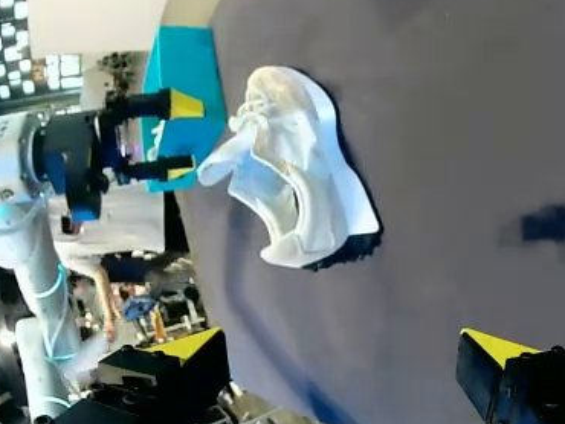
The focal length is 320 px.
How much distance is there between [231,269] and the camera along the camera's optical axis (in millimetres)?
763

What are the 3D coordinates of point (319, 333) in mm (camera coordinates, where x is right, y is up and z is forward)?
(54, -191, 478)

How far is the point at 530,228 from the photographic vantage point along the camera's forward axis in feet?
0.64

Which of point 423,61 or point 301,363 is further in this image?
point 301,363

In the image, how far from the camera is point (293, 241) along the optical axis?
0.32m

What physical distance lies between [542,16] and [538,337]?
27.0cm

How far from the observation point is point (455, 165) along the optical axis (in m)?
0.25

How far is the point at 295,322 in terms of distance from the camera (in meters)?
0.54

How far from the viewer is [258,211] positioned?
14.92 inches

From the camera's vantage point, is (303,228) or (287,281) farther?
(287,281)

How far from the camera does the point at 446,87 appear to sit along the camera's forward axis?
24.3 centimetres

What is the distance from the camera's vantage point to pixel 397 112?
11.64 inches

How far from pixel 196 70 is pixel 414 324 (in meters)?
0.66

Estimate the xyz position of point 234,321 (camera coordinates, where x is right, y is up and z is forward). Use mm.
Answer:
(-137, -291, 829)

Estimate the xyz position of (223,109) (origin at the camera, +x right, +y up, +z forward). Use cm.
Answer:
(-13.2, 22.0, 66.3)

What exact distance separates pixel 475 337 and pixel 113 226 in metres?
1.71

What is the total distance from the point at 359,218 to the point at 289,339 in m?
0.34

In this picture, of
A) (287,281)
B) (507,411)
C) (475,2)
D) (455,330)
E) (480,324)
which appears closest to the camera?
(507,411)

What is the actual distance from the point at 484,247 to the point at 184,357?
0.828 feet

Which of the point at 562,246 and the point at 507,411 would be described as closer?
the point at 507,411

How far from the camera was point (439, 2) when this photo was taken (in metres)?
0.23

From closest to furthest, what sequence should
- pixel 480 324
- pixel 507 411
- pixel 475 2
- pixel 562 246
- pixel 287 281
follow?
pixel 507 411 → pixel 562 246 → pixel 475 2 → pixel 480 324 → pixel 287 281

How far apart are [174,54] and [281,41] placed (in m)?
0.33
